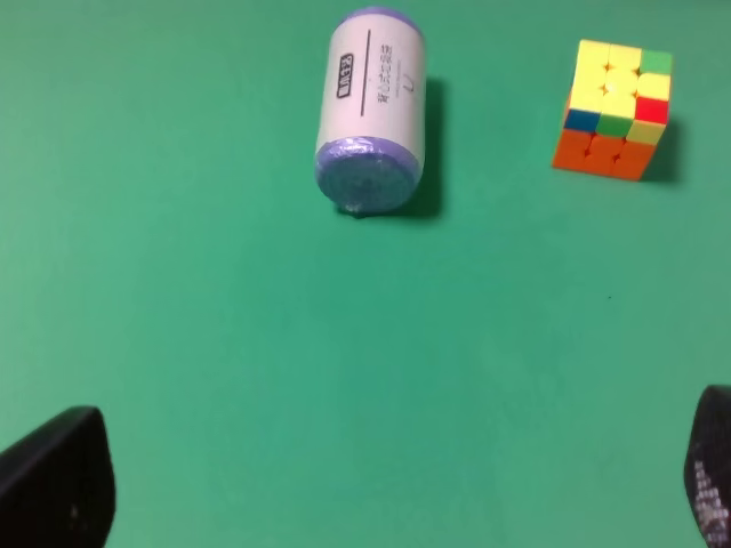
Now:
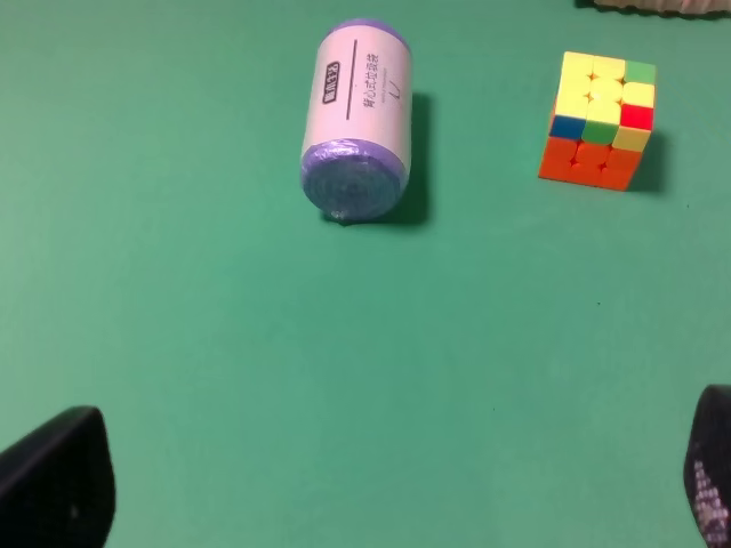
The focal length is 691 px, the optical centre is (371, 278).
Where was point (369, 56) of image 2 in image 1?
[383, 47]
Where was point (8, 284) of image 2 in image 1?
[31, 279]
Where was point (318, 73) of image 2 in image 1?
[331, 65]
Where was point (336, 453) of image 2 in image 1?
[352, 446]
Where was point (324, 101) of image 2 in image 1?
[339, 95]
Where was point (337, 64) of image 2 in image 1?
[351, 56]
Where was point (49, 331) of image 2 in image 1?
[73, 326]
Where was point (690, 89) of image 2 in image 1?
[707, 74]
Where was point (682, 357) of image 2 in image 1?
[691, 352]
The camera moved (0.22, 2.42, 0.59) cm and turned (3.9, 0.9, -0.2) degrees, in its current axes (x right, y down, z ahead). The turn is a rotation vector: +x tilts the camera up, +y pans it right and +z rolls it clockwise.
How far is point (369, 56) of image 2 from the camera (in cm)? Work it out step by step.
Match in image 1: (383, 47)
Lens distortion: small
With the camera's turn undone = (383, 47) rotated by (-3.9, -0.9, 0.2) degrees = (373, 98)
Disparity in y = 98 - 56 = 42 px
Pixels from centre = 98 - 278 = -180 px
Depth = (focal length × move down - pixels from centre × move ahead) / disparity = (691 × 2.42 - (-180) × 0.59) / 42 = (1672.22 - (-106.2)) / 42 = 1778.42 / 42 = 42.3 cm
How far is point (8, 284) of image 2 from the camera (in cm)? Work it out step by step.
Match in image 1: (31, 279)
Lens distortion: small
With the camera's turn undone = (31, 279) rotated by (-3.9, -0.9, 0.2) degrees = (16, 325)
Disparity in y = 325 - 284 = 41 px
Pixels from centre = 325 - 278 = 47 px
Depth = (focal length × move down - pixels from centre × move ahead) / disparity = (691 × 2.42 - 47 × 0.59) / 41 = (1672.22 - 27.73) / 41 = 1644.49 / 41 = 40.1 cm
